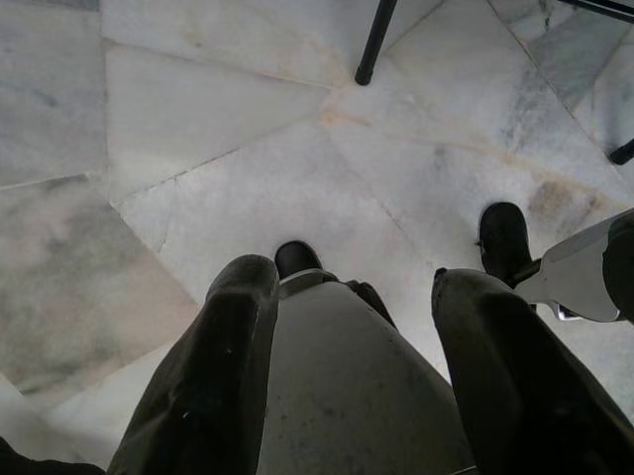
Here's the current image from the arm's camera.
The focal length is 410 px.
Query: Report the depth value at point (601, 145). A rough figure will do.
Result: 25 inches.
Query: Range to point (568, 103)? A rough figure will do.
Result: Close to 24 inches.
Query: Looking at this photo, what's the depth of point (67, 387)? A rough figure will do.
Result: 25 inches or so.
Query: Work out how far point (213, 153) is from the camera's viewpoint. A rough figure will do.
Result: 24 inches or so.
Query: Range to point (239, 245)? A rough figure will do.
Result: About 25 inches.
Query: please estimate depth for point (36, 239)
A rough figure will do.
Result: I'd estimate 24 inches.
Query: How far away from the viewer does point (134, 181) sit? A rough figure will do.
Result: Looks like 24 inches.
